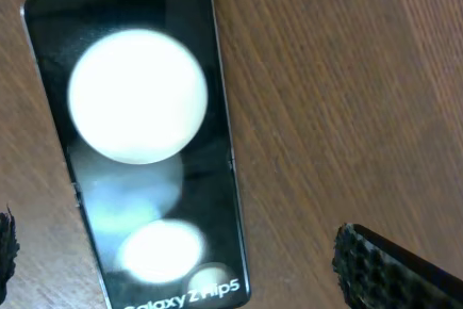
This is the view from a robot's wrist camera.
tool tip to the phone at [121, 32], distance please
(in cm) It's 8.7 cm.
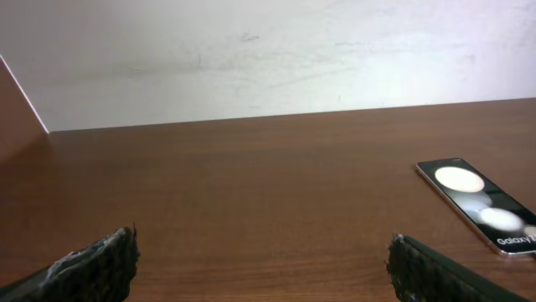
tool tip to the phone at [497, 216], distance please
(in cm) It's 34.0 cm.
